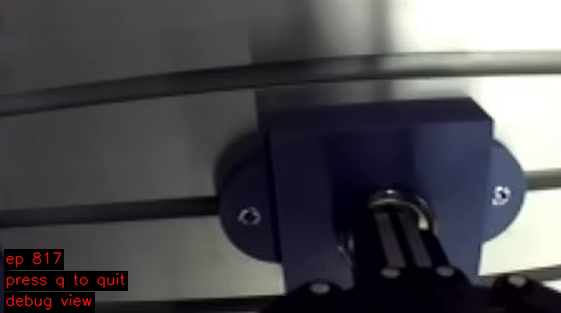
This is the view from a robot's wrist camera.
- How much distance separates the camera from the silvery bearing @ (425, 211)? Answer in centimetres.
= 17.8
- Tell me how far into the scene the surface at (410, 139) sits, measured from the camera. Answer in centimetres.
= 17.3
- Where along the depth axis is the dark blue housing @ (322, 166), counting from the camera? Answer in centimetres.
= 17.6
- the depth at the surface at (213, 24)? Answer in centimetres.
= 18.2
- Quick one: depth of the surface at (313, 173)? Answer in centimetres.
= 17.8
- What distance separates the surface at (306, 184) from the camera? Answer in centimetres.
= 17.9
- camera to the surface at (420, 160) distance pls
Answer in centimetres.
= 17.6
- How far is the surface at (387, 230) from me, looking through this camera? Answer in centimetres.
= 16.2
